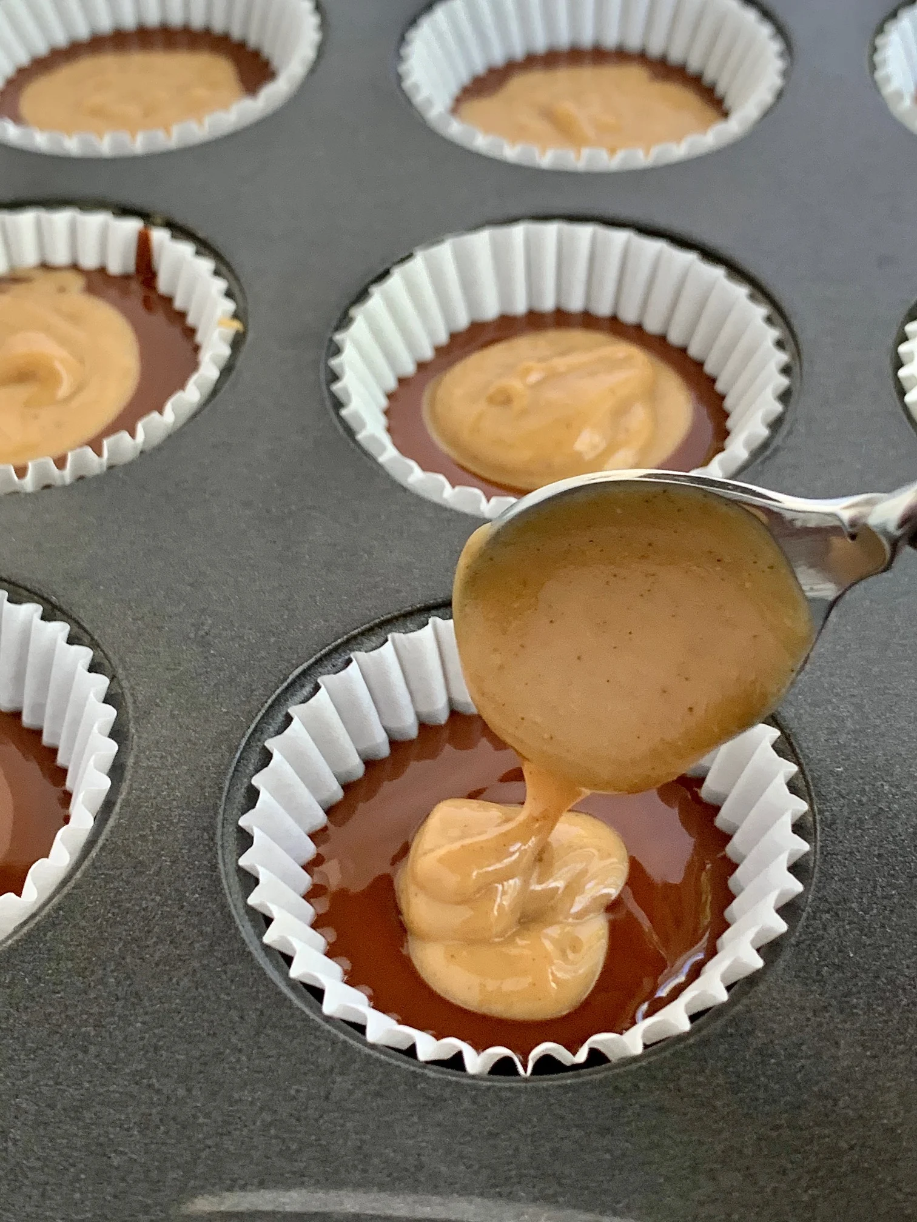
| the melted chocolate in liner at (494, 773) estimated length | 5 centimetres |
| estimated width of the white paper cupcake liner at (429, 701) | 7 centimetres |
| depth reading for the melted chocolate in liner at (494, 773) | 23 centimetres |
